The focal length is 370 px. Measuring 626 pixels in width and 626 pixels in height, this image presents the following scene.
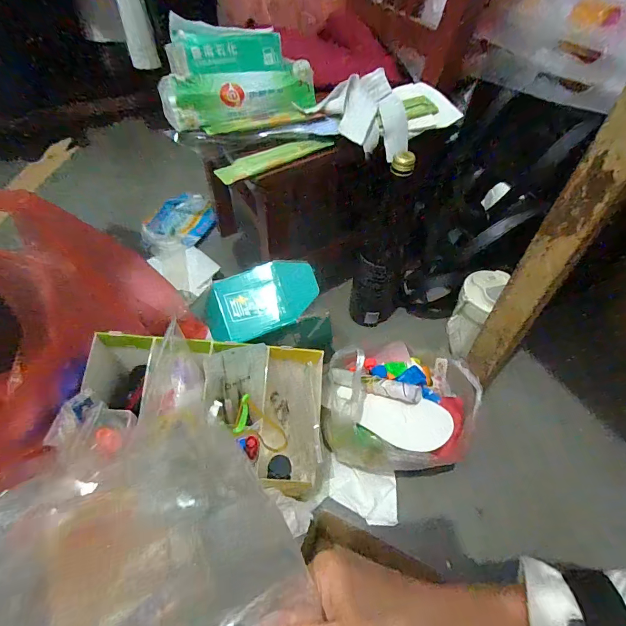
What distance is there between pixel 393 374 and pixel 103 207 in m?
1.011

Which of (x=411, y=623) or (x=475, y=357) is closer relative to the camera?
(x=411, y=623)

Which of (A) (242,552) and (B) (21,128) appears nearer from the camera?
(A) (242,552)

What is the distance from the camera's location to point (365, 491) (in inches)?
19.91

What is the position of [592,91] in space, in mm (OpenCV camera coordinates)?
(308, -244, 412)

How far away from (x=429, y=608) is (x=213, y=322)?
36.9 cm

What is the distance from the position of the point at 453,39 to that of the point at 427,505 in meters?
0.615

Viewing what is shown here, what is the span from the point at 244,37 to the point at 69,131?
83.7 cm

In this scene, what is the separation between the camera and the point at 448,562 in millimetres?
476

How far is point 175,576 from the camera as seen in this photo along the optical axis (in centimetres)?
45.3

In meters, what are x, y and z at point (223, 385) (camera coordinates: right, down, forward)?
(-0.109, 0.088, 0.457)

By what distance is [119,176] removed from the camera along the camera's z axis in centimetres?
110.2

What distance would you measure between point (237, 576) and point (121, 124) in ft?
3.687

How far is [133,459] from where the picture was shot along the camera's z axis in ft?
1.426

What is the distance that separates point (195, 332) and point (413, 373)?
1.112 ft

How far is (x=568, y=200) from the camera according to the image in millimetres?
346

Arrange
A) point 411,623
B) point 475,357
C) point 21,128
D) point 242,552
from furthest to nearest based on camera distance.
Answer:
point 21,128 → point 475,357 → point 242,552 → point 411,623

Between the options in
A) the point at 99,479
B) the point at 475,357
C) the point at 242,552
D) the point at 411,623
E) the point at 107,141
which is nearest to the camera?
the point at 411,623

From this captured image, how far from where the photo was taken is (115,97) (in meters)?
1.011

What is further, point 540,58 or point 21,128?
point 21,128

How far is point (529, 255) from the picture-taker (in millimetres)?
407

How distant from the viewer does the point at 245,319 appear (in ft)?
1.563

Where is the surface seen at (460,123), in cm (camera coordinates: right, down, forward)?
(22.7, -29.1, 57.7)
